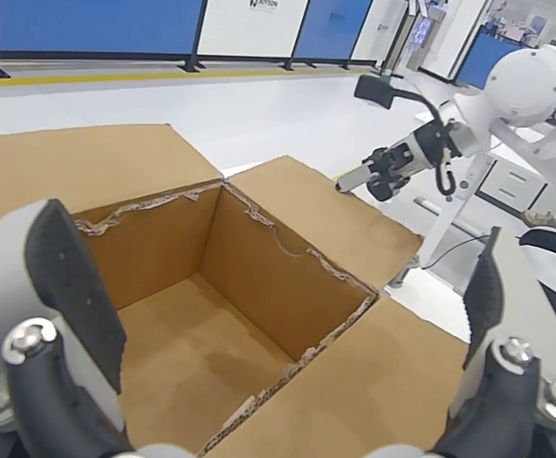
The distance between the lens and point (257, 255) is 20.6 inches.
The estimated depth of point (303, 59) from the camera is 180.3 inches.
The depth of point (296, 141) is 111.6 inches.
